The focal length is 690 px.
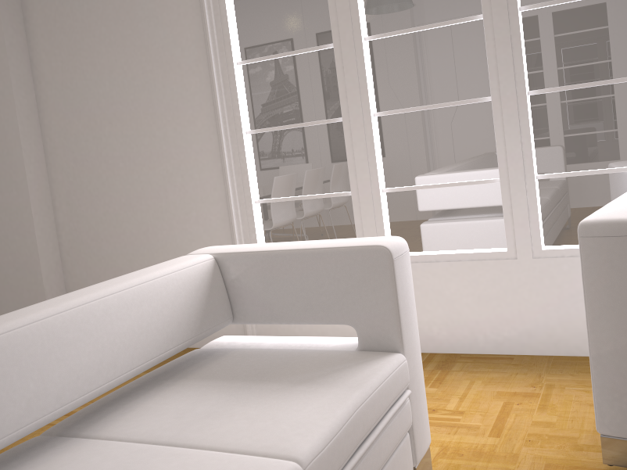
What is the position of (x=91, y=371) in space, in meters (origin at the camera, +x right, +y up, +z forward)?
(-0.58, -0.36, 1.83)

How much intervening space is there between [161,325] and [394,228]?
192cm

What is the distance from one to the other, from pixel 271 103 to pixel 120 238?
1.41m

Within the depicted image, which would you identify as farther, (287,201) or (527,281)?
(287,201)

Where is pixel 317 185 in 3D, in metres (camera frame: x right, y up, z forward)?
(0.02, 0.28, 3.92)

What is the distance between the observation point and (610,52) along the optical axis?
3173 millimetres

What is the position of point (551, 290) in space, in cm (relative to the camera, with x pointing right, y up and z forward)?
(117, -27, 343)

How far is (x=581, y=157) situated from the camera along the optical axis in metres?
3.31

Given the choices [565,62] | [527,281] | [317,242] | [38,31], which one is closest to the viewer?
[317,242]

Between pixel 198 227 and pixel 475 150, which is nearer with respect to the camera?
pixel 475 150

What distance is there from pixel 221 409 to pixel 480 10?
243cm

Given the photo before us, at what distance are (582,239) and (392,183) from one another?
1587 millimetres

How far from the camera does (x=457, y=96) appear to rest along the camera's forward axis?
11.5ft

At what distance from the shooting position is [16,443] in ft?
10.6

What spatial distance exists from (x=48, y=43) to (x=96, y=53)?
1.37 ft

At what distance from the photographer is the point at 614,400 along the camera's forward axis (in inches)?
89.3

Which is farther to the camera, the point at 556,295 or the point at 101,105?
the point at 101,105

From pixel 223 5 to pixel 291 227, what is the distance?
1.34 meters

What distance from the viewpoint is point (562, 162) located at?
3348 millimetres

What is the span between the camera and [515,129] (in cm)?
336

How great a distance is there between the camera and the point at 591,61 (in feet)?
10.5

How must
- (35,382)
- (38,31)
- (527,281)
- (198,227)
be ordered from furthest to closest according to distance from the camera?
(38,31) > (198,227) > (527,281) > (35,382)

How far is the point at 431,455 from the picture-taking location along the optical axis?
2601 millimetres
